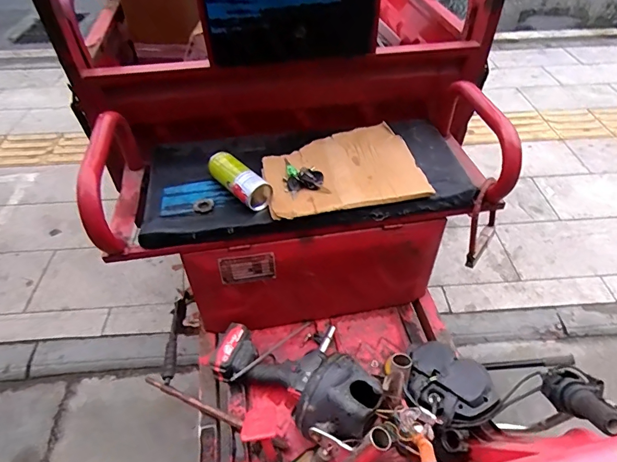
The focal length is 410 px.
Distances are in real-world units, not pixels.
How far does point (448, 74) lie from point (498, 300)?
0.781m

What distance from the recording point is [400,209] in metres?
0.840

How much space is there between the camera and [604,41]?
2218 millimetres

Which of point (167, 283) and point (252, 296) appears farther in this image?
point (167, 283)

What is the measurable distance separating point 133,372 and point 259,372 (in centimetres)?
53.7

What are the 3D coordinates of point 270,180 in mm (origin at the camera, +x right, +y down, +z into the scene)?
(-77, -105, 857)

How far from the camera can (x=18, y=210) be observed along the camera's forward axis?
1.494 m

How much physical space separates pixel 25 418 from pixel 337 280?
928mm

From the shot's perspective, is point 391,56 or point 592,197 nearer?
point 391,56

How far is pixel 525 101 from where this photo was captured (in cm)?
195.9

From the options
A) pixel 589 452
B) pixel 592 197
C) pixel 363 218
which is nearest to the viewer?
pixel 589 452

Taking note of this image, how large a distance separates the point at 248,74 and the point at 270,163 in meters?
0.191

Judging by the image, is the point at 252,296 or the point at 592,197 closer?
the point at 252,296

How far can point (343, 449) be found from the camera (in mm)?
723

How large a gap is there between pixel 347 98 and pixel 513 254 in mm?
901

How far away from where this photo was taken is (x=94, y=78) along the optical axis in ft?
2.514

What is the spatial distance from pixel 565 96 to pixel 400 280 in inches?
63.06

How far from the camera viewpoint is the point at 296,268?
2.902 ft

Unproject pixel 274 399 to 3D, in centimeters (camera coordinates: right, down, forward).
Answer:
(-7.2, 36.5, 90.5)

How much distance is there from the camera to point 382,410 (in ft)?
2.581

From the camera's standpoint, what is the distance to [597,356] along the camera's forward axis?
1.226m

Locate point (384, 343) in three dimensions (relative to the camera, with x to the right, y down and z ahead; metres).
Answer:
(0.186, 0.274, 1.003)

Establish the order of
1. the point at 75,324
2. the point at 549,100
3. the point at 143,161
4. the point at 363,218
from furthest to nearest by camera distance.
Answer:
the point at 549,100, the point at 75,324, the point at 143,161, the point at 363,218
